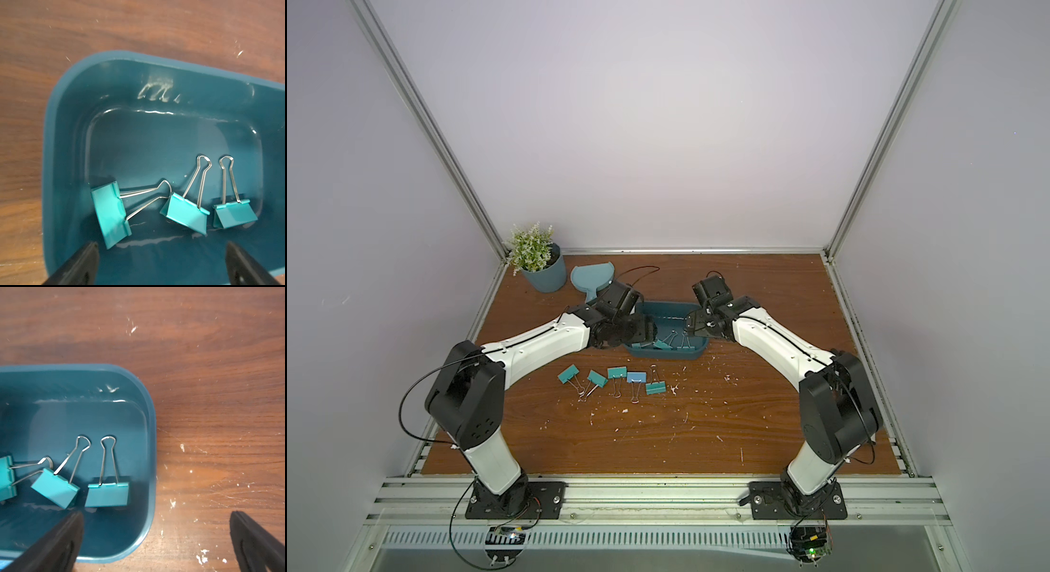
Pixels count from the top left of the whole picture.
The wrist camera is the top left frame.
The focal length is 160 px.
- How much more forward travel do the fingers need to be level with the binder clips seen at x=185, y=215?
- The fingertips would draw level with the binder clips seen at x=185, y=215 after a forward move of 6.5 cm.
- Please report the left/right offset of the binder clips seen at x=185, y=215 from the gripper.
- Relative to the jaws, the side-to-side position of the binder clips seen at x=185, y=215 is 2.9 cm to the right.
